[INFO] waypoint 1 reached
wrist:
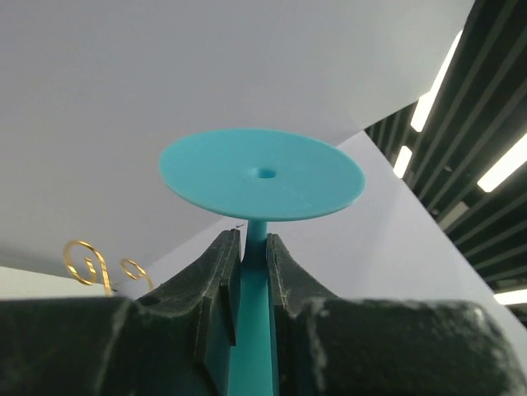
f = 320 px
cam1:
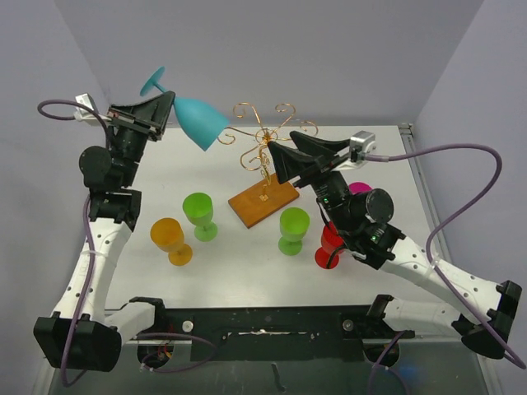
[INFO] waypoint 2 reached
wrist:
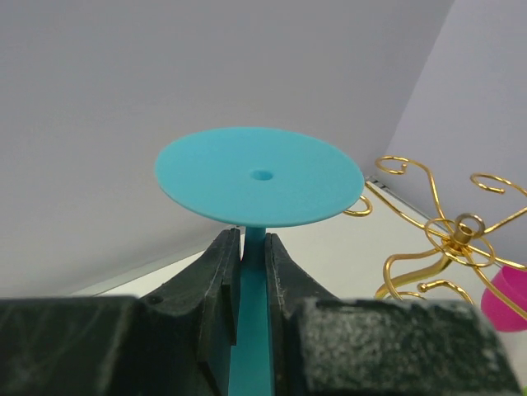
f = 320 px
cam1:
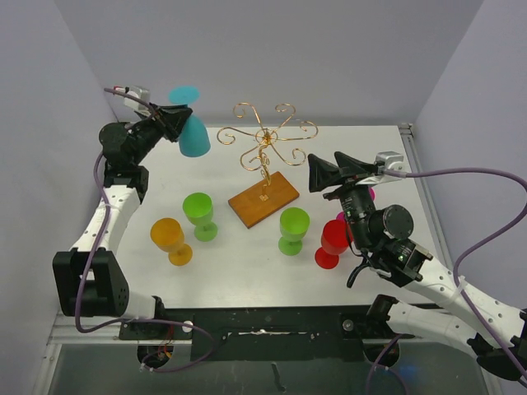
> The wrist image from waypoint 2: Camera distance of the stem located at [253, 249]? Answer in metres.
0.13
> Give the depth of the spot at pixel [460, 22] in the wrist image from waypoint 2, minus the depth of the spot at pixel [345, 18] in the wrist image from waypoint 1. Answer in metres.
0.11
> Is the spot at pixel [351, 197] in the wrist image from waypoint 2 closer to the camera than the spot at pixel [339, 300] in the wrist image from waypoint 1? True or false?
False
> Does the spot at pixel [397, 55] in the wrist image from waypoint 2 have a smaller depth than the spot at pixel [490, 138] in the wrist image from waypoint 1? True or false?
True
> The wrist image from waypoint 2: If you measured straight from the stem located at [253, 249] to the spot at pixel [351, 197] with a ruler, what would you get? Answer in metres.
0.05
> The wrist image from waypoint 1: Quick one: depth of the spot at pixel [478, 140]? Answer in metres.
2.29
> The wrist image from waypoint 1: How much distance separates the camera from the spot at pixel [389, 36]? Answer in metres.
0.72
